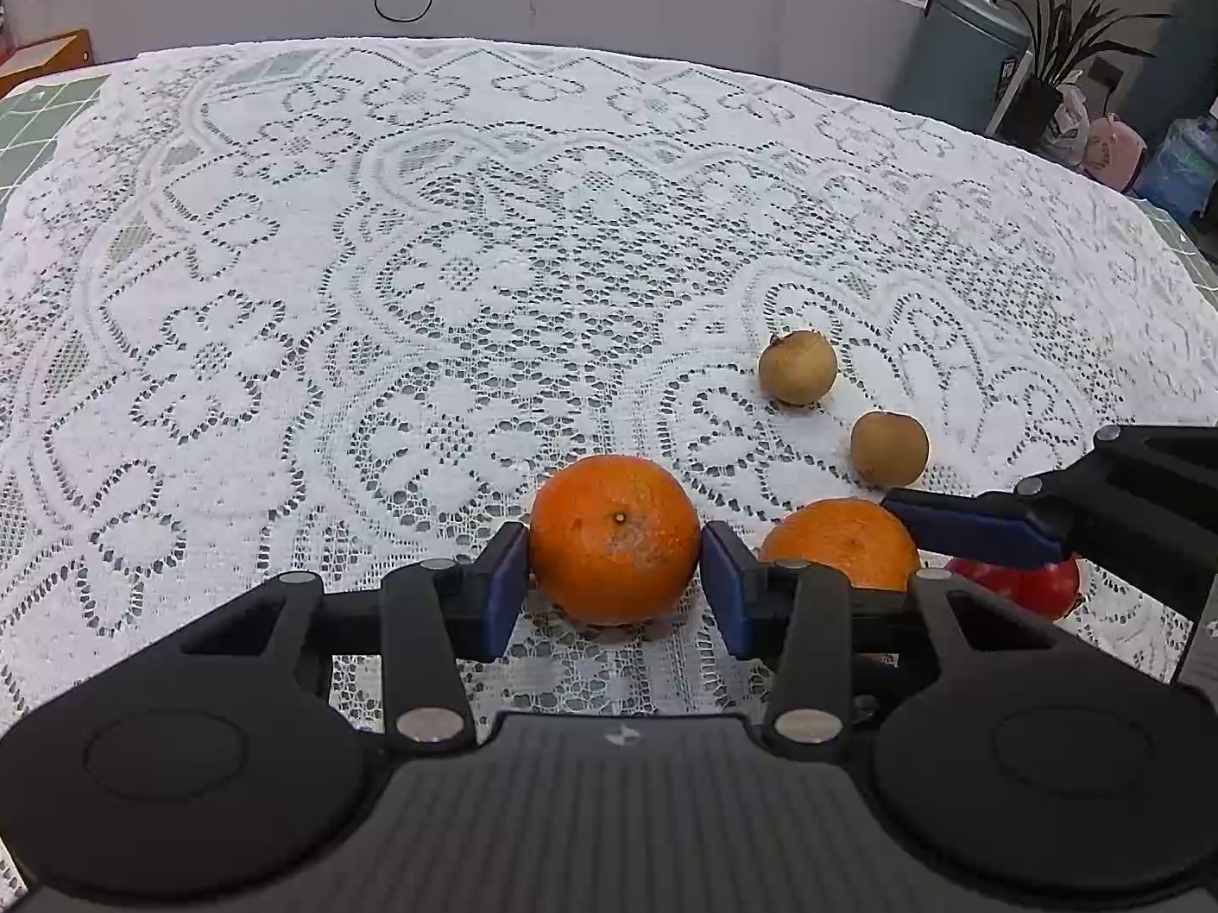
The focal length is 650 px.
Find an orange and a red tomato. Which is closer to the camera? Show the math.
Orange: pixel (615, 526), depth ≈ 14.3 cm
Red tomato: pixel (1047, 593), depth ≈ 16.3 cm
Comparison: 14.3 < 16.3
Answer: orange
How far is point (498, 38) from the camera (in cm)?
127.1
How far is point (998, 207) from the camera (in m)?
0.368
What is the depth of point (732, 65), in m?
1.378
